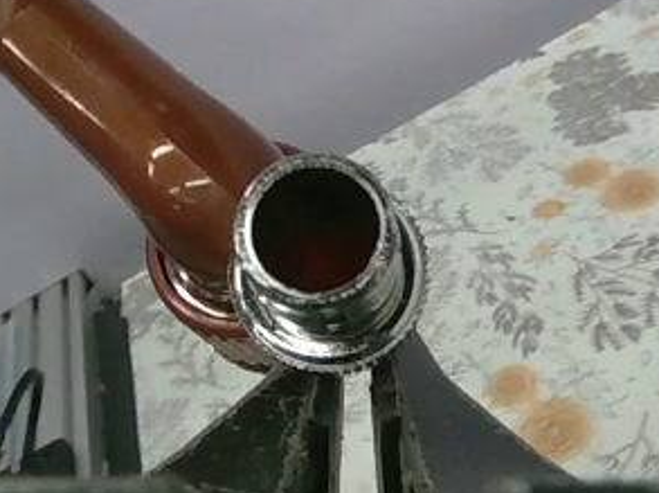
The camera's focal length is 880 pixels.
Question: Determine whether the surface at (338, 43) is positioned at a distance of less than 1000 millimeters from the camera. Return JSON.
Answer: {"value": true}

Question: I'm wondering how far the surface at (336, 241) is from the surface at (25, 142). Report lengths in millimeters. Return JSON.
Answer: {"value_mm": 677}

Question: Distance, the surface at (338, 43) to the surface at (64, 158) (millimeters)? Return JSON.
Answer: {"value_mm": 250}

Question: How far from the camera would you say the surface at (183, 32) is (millimeters)? Return JSON.
Answer: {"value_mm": 714}

Question: The surface at (183, 32) and the surface at (286, 338): distance (millimeters)? Return JSON.
Answer: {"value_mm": 647}

